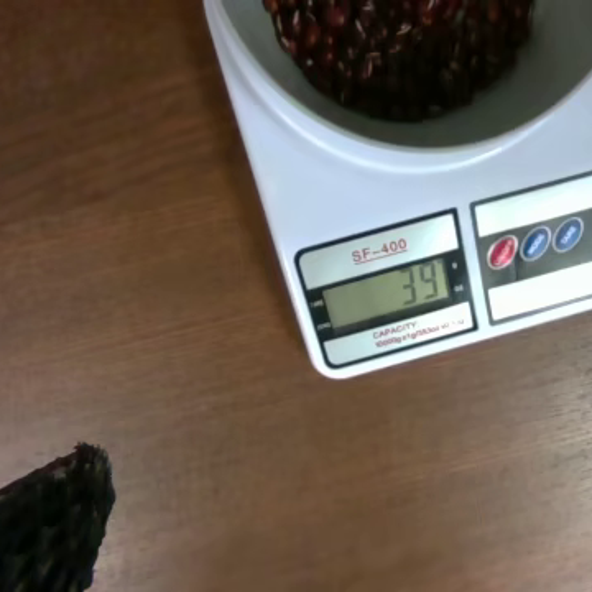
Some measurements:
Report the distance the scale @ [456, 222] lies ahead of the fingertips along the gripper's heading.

5.4 inches

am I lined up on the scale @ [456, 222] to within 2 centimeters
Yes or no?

No

